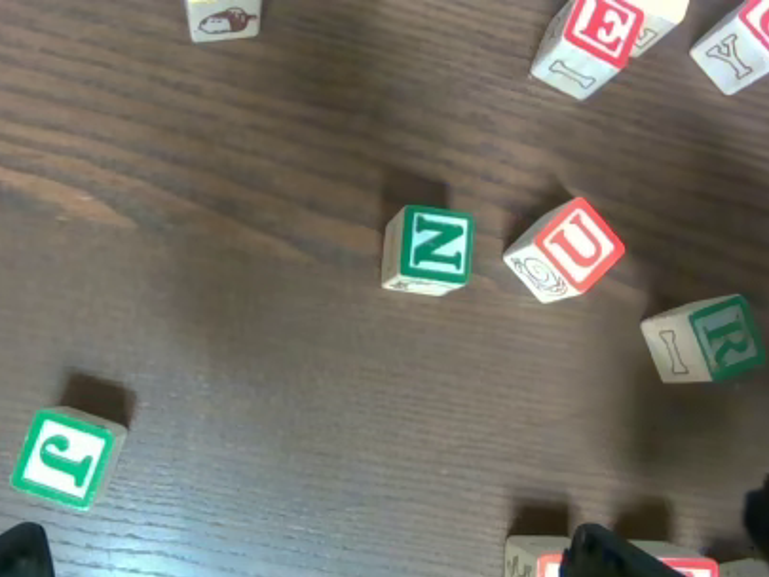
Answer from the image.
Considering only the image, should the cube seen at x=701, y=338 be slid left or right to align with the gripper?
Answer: Left
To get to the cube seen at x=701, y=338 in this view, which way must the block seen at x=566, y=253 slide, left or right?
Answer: Right
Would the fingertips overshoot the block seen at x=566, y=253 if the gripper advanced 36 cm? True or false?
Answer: True
